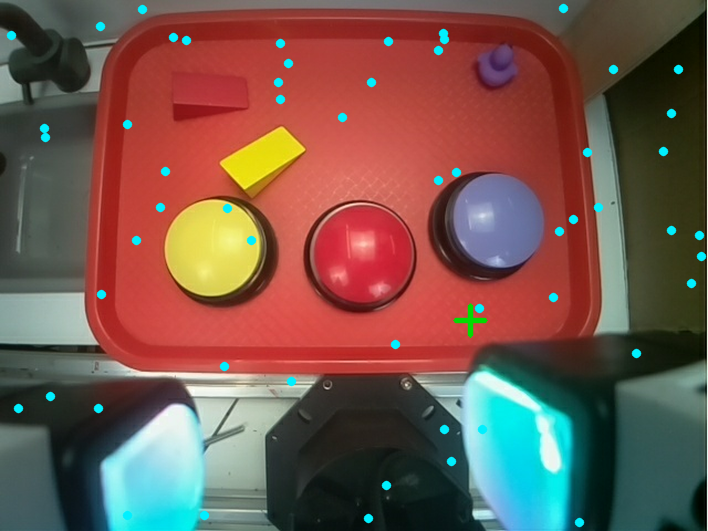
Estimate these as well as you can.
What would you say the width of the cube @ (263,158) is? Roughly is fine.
3cm
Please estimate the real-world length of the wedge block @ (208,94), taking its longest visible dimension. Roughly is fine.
6cm
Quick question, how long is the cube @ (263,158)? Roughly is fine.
6cm
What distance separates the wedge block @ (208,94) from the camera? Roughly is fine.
30cm
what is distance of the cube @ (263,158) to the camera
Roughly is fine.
28cm
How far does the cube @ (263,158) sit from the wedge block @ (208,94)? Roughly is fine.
8cm
